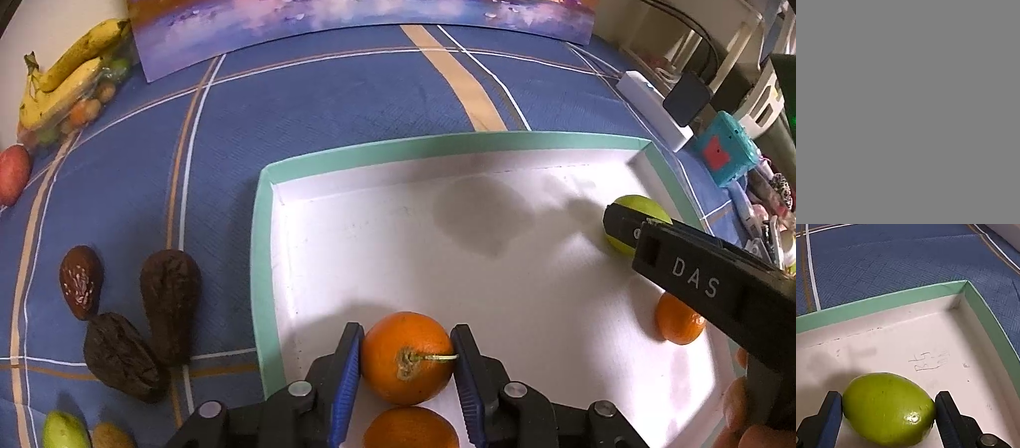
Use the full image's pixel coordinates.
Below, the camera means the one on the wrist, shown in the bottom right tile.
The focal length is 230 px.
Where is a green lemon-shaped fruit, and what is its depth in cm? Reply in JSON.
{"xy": [887, 408], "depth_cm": 10.2}
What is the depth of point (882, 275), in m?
0.195
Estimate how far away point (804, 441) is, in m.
0.075
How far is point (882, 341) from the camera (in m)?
0.165
